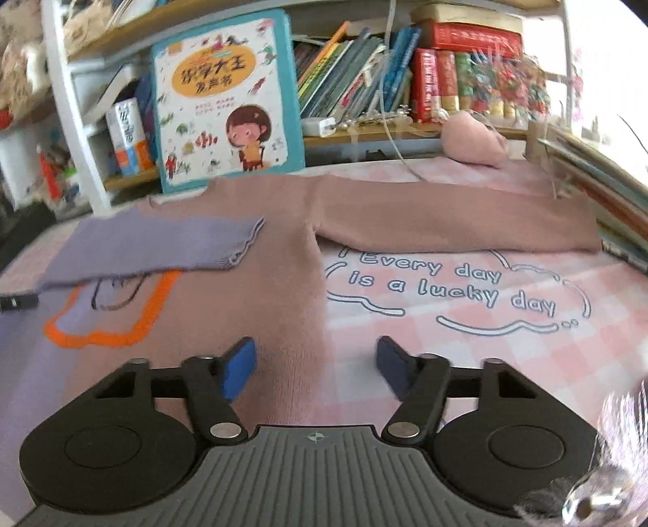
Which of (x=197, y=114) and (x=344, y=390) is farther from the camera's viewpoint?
(x=197, y=114)

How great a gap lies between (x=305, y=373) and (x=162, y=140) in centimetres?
45.8

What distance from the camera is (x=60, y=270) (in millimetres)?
272

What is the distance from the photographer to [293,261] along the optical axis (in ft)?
0.772

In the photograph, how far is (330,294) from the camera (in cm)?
21.1

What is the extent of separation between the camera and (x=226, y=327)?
0.189m

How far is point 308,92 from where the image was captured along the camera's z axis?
17.90 inches

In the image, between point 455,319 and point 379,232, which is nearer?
point 455,319

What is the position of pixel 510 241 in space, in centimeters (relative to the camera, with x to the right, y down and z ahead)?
(17.1, -2.5, 22.2)

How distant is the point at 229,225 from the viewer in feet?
0.944

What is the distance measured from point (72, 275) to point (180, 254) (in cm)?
14.6

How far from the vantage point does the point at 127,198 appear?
51.4 cm

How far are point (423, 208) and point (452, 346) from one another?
163mm

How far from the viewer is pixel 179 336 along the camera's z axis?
0.186 meters

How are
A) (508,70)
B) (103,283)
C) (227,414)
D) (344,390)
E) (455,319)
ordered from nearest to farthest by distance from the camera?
(227,414), (344,390), (455,319), (103,283), (508,70)

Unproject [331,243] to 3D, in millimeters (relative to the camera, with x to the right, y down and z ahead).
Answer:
(17, -24, 262)

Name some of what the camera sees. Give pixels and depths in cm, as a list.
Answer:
- orange outline motif (121, 336): 18.9 cm
- pink sleeve (445, 223): 25.9 cm
- teal picture book (227, 97): 40.5 cm

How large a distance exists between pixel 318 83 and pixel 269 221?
315 millimetres
